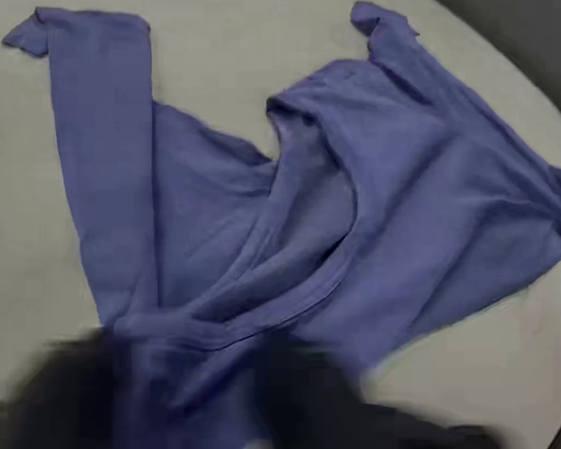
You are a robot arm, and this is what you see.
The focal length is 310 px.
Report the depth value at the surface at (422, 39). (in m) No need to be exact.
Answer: 0.49
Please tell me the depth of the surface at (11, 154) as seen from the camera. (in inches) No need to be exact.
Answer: 6
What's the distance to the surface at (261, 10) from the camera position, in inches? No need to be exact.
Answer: 13
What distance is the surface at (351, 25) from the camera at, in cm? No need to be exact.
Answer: 40
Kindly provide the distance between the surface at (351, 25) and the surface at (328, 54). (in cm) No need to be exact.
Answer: 15
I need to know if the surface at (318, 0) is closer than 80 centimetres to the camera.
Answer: Yes.
